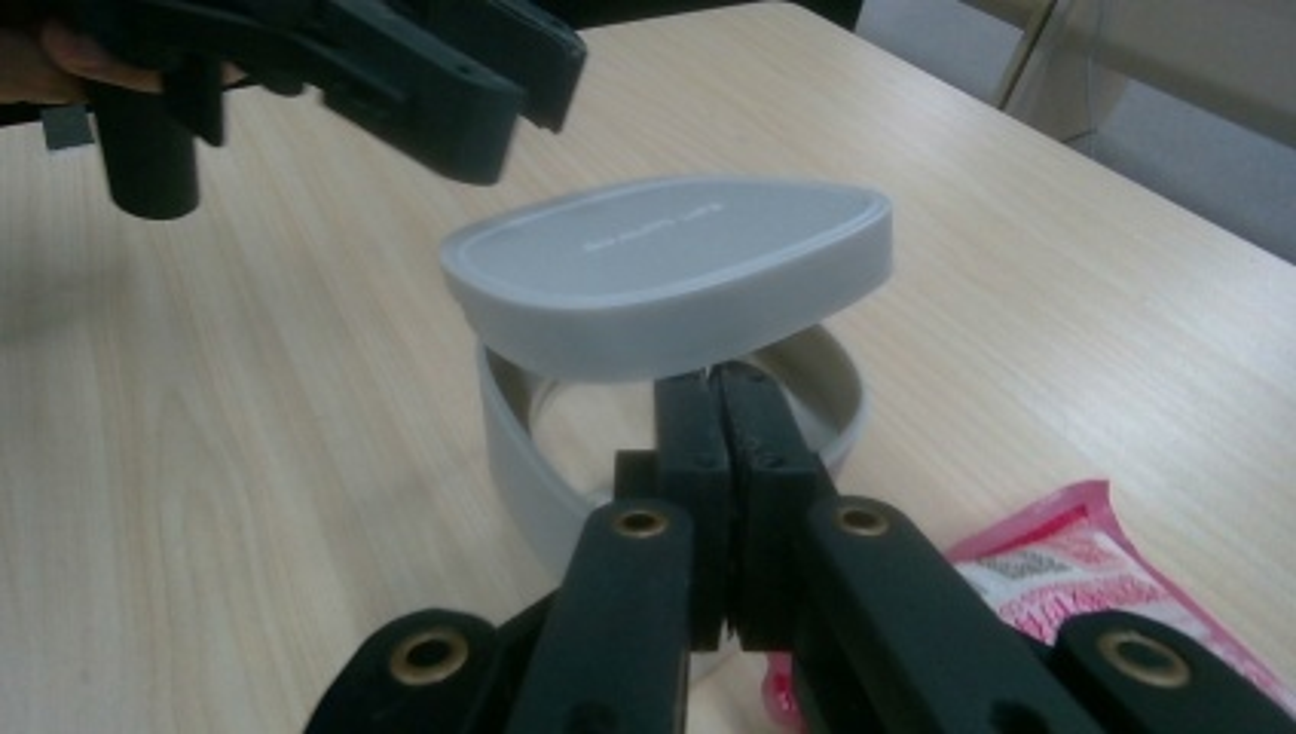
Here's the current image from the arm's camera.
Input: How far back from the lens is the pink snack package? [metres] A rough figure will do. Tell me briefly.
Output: 0.19 metres.
